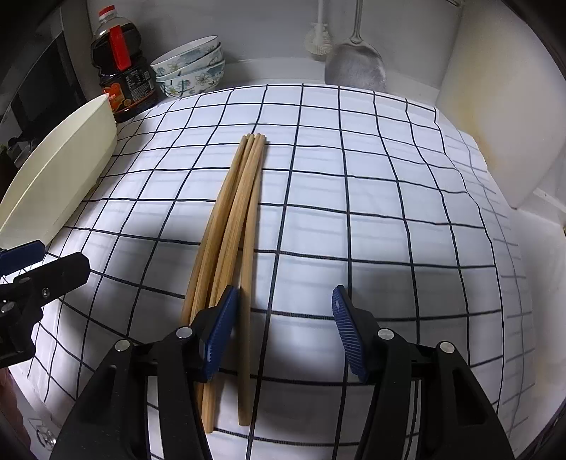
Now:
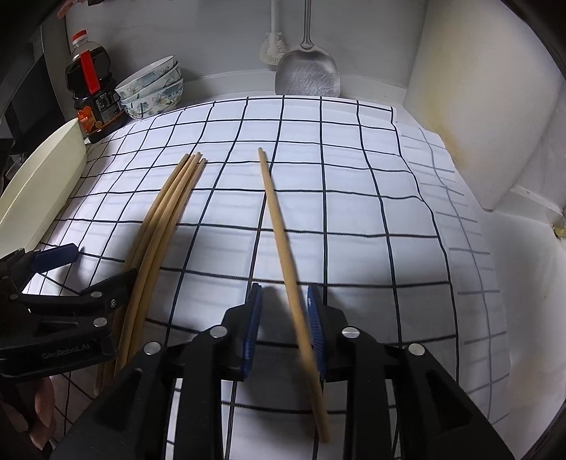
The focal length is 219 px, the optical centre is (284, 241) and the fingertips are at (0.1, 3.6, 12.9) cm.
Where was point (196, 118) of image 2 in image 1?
[249, 99]
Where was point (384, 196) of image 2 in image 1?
[441, 189]
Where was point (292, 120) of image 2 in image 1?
[350, 110]
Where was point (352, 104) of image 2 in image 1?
[401, 101]
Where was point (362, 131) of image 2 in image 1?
[413, 128]
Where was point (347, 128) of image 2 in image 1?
[400, 124]
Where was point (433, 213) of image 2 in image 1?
[478, 207]
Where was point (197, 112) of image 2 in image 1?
[249, 94]
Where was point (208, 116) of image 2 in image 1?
[263, 98]
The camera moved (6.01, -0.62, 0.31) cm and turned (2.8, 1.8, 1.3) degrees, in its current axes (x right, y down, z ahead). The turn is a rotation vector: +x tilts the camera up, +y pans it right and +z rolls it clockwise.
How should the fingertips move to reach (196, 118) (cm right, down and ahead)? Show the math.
In image 1: (249, 99)
Lens distortion: too large to triangulate
Depth: about 23.6 cm
Right of the camera: about -11.5 cm
Down from the camera: about -16.1 cm
From the fingertips = (right, down, depth) - fingertips = (-11.5, -16.1, 23.6) - (0.1, 3.6, 12.9) = (-11.6, -19.7, 10.7) cm
Between the fingers? no
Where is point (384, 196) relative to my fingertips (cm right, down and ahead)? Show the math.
In image 1: (441, 189)
Lens distortion: too large to triangulate
Depth: about 16.9 cm
Right of the camera: about 8.5 cm
Down from the camera: about -3.8 cm
From the fingertips = (right, down, depth) - fingertips = (8.5, -3.8, 16.9) - (0.1, 3.6, 12.9) = (8.4, -7.4, 4.0) cm
Between the fingers? no
